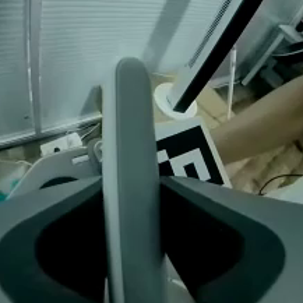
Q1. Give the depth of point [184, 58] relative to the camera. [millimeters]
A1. Approximately 1213mm

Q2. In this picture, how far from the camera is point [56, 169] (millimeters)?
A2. Approximately 179mm

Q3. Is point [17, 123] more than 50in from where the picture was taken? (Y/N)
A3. N

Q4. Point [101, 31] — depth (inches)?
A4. Approximately 28.1in

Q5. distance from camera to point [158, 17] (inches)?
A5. Approximately 31.5in

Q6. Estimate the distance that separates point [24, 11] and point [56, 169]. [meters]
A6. Approximately 0.605m

